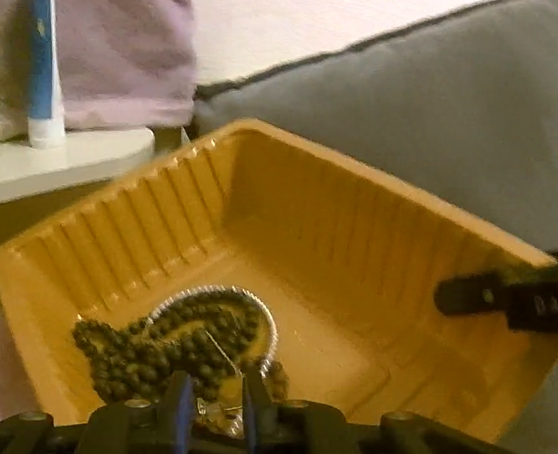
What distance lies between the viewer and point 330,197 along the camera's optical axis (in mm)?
289

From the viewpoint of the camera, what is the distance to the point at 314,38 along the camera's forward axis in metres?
0.534

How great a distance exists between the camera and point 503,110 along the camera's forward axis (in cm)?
27.1

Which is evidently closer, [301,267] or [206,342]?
[206,342]

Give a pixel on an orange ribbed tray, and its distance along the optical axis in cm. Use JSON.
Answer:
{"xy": [296, 219], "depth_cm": 31.7}

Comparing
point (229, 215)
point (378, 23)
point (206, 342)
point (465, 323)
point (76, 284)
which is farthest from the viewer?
point (378, 23)

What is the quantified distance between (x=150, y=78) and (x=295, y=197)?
164mm

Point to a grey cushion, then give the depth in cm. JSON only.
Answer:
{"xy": [489, 116], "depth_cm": 27.5}

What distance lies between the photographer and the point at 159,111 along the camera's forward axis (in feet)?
1.246

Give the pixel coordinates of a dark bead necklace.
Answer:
[161, 341]

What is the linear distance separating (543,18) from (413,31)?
0.099 metres

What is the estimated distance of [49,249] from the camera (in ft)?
0.886

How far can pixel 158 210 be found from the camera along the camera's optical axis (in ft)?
1.030

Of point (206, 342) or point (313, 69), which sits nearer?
point (206, 342)

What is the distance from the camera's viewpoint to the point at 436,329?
0.245m

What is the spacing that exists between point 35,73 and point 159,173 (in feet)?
0.371

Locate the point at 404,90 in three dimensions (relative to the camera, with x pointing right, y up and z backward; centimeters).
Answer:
(8.4, 9.0, -30.2)

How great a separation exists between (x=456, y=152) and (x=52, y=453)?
27.2 centimetres

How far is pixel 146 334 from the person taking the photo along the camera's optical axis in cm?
26.0

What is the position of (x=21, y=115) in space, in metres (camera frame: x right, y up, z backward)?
(-0.182, 0.084, -0.303)
